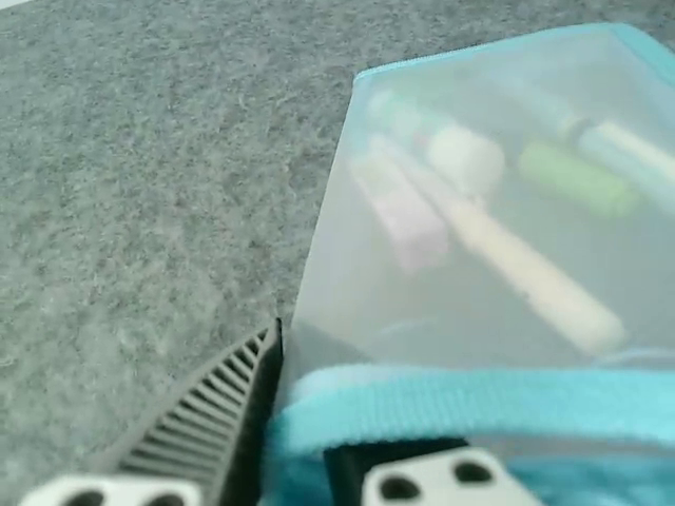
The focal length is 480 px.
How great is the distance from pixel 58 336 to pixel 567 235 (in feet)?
0.674

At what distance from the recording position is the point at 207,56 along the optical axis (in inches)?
10.70

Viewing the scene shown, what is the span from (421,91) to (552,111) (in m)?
0.056

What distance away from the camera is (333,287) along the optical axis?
0.173 meters

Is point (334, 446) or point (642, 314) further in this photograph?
point (642, 314)

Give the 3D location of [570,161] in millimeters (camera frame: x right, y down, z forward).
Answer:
(89, -36, 183)

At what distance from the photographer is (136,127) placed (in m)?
0.252

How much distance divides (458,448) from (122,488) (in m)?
0.051

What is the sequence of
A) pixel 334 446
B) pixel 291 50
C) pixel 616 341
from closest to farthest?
pixel 334 446 → pixel 616 341 → pixel 291 50

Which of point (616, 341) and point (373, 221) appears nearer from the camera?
point (616, 341)

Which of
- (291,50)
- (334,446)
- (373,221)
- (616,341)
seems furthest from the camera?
(291,50)

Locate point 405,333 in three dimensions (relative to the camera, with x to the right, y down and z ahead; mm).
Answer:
(23, 26, 158)

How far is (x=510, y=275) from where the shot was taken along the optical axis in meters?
0.166

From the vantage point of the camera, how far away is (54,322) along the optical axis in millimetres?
205

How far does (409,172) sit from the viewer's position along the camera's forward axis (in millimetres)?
193

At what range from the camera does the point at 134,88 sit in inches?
10.63

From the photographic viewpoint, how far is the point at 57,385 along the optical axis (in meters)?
0.191

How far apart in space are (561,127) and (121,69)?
24.2 cm

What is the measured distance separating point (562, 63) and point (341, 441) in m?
0.197

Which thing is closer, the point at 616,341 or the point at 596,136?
the point at 616,341

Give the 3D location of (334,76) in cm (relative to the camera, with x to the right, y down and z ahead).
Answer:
(-0.1, -9.4, 24.9)

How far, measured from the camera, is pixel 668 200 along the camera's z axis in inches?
6.64

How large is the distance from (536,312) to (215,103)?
185mm
